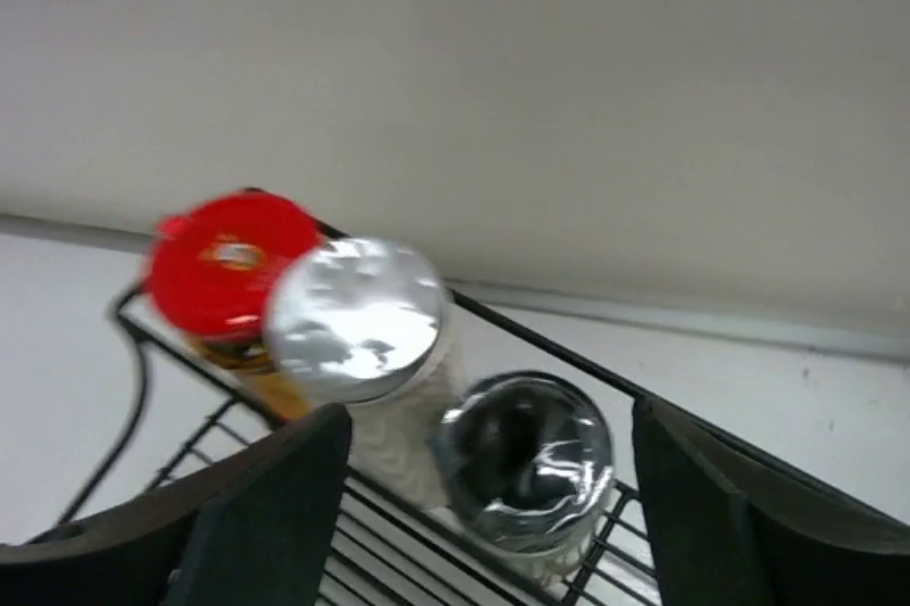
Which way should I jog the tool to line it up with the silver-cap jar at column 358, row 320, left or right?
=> Left.
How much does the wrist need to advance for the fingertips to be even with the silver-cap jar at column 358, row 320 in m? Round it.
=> 0.05 m.
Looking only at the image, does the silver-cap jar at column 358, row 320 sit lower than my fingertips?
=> No.
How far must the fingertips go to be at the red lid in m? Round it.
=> 0.14 m.
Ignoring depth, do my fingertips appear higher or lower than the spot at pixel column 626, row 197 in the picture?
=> Lower.
